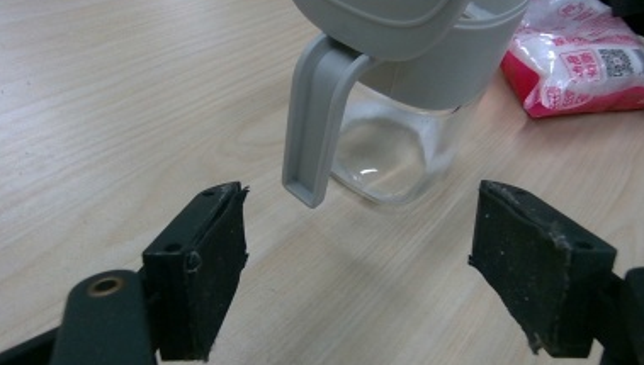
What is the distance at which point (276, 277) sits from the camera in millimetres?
166

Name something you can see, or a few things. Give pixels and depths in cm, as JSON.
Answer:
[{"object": "jar", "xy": [396, 145], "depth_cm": 23.0}, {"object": "bag", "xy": [592, 55], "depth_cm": 24.2}]

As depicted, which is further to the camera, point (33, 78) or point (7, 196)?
point (33, 78)

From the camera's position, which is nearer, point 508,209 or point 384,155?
point 508,209

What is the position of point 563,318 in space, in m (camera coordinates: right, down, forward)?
(0.046, 0.026, 0.069)

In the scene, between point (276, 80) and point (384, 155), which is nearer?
point (384, 155)

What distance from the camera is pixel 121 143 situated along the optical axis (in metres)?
0.212

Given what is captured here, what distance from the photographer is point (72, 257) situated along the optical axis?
163mm

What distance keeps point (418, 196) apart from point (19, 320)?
0.185m

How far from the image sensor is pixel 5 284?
0.501ft

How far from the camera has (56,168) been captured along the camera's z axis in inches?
7.67

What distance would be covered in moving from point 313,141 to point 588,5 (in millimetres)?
292

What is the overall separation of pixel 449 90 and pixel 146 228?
0.487ft

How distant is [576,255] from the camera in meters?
0.065

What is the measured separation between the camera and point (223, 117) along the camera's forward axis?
235 mm

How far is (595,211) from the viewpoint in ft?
0.699

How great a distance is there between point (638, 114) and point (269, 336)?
331 millimetres

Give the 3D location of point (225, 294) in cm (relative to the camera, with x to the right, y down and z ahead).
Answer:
(-2.3, 2.6, 8.7)
